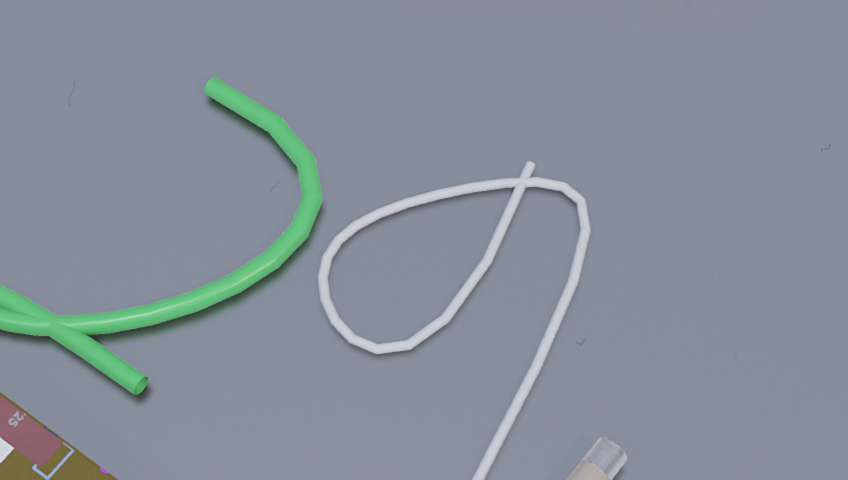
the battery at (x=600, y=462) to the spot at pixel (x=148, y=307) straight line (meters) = 0.150
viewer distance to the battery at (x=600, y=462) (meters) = 0.508
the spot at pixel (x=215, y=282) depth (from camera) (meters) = 0.545
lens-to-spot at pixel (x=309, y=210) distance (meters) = 0.557
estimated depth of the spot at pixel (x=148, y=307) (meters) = 0.541
